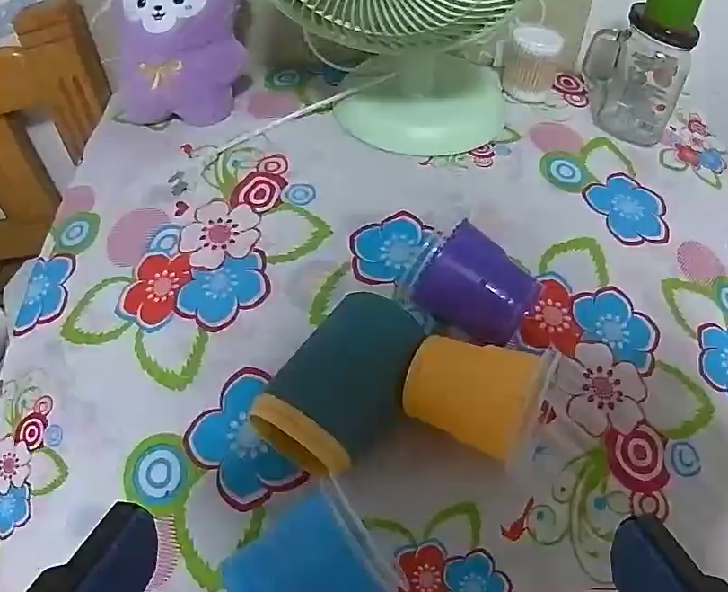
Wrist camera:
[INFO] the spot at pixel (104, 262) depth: 43.6 centimeters.
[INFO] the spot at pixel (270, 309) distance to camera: 40.4 centimeters.
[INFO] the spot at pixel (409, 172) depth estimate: 48.9 centimeters.
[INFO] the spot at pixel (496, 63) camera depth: 58.2 centimeters.
